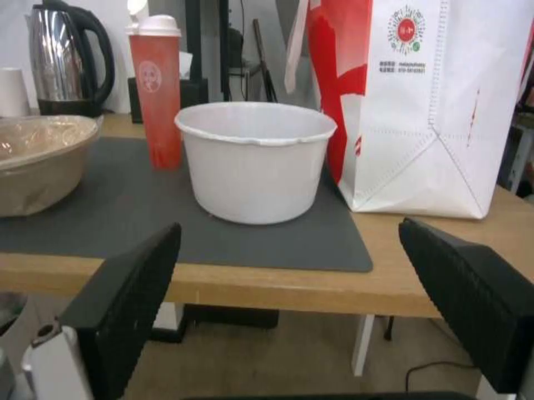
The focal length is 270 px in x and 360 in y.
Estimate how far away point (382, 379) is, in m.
1.122
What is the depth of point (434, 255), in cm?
10.0
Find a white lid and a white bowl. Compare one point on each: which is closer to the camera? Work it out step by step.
White lid: at (156, 25), depth ≈ 41.8 cm
White bowl: at (256, 153), depth ≈ 30.6 cm
Comparison: 30.6 < 41.8
Closer to the camera: white bowl
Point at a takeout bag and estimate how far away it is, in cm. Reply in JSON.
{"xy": [418, 76], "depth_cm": 36.1}
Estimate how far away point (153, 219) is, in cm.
35.6
